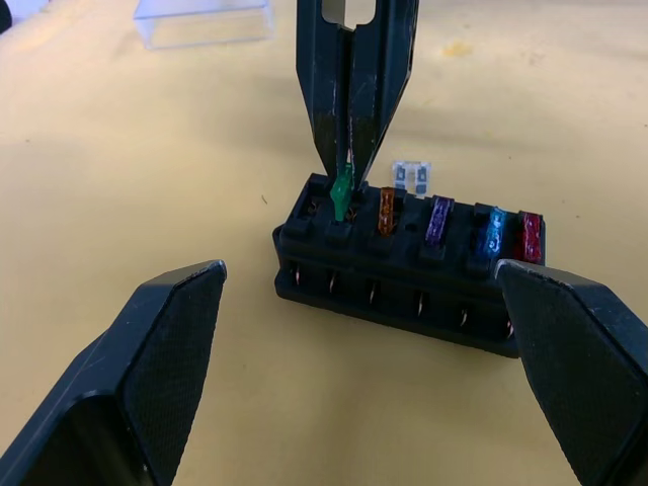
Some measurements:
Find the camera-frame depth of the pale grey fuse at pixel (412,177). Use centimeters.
The depth is 19.1 cm.
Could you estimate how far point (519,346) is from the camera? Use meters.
Estimated at 0.093 m.
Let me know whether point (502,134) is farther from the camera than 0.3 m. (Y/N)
N.
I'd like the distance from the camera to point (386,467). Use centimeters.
The camera is 11.6 cm from point (386,467).
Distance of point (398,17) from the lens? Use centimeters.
It's roughly 10.6 cm from the lens.
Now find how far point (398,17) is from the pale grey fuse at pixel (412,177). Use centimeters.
About 9.2 cm apart.
